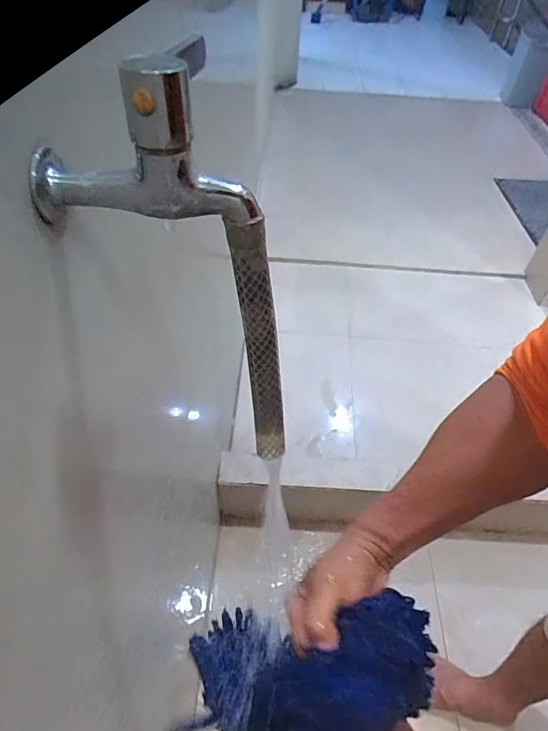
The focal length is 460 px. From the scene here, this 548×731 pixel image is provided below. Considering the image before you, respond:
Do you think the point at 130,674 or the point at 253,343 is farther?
the point at 130,674

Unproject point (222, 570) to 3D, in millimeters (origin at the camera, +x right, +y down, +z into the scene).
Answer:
(-122, 483, 1084)

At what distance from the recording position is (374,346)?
1702 mm

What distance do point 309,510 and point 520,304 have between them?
4.007 feet

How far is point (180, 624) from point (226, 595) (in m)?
0.12

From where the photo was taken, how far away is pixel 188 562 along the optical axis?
1076 mm

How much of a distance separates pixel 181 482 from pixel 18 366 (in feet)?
1.48

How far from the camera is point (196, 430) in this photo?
108.9 centimetres

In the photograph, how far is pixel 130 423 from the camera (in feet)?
3.33

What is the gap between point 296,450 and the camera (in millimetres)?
1264

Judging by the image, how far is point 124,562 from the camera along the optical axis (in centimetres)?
101.6

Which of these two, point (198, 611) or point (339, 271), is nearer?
point (198, 611)

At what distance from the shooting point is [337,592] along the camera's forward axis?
0.38 meters

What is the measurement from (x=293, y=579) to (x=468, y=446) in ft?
2.74

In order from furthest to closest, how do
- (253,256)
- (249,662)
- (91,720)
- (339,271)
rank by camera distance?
(339,271), (91,720), (249,662), (253,256)

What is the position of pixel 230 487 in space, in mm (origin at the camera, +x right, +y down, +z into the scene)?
(-99, 278, 1048)

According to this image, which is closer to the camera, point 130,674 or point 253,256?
point 253,256

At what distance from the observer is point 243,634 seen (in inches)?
27.63

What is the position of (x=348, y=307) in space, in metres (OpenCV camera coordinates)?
(0.274, -0.212, 1.682)

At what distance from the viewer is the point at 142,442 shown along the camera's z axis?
1043mm

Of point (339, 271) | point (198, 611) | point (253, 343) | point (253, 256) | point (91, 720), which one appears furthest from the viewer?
point (339, 271)

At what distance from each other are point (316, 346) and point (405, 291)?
1.376ft

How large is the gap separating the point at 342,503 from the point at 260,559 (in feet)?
0.79
